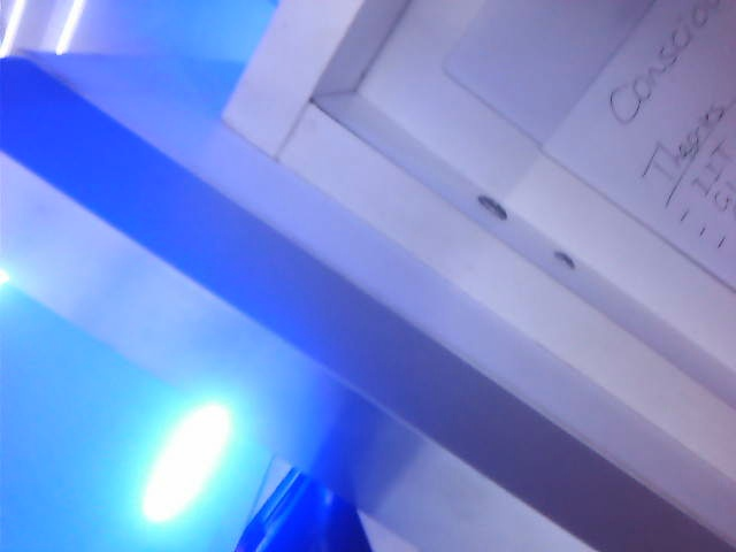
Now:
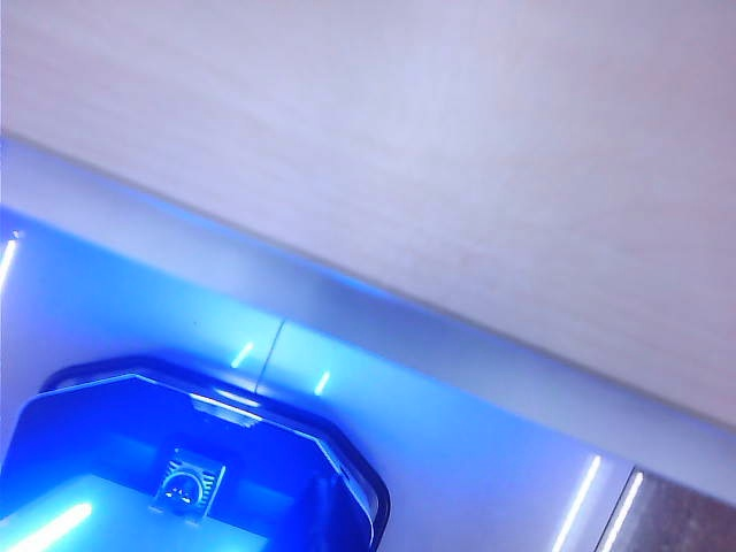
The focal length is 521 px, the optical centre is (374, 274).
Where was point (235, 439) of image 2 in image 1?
out of view
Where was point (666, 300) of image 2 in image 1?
out of view
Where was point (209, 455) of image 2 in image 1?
out of view
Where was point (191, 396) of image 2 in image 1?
out of view
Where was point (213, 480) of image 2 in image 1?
out of view
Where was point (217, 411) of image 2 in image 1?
out of view
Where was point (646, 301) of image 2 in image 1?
out of view
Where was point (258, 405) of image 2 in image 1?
out of view
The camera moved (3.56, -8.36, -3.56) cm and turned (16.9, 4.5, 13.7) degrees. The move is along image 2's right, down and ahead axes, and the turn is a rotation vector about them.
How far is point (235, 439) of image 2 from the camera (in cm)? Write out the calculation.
In image 1: out of view, so can't triangulate
Depth by eye ≈ 12.0 cm
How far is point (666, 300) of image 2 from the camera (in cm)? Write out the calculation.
In image 1: out of view, so can't triangulate
Depth by eye ≈ 7.2 cm
